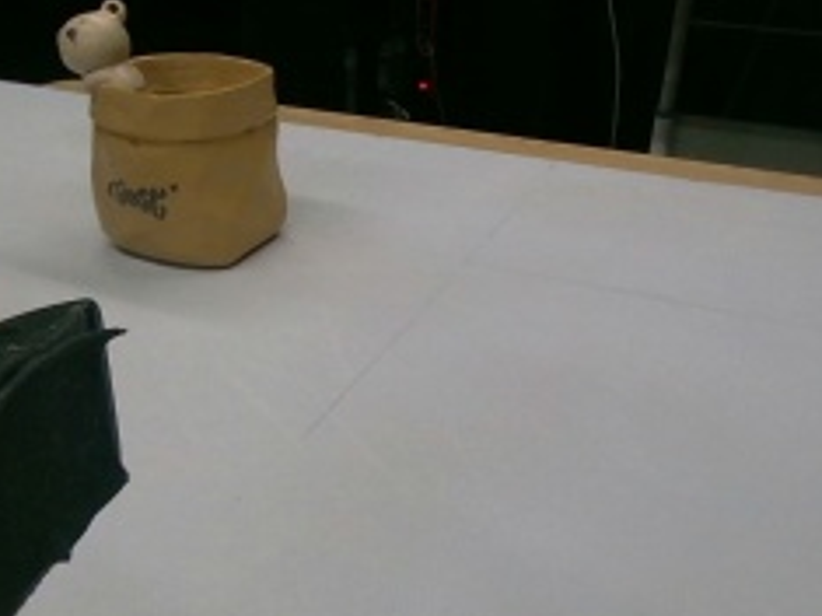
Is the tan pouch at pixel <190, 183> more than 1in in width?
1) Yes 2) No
1
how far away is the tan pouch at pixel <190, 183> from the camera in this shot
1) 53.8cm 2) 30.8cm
2
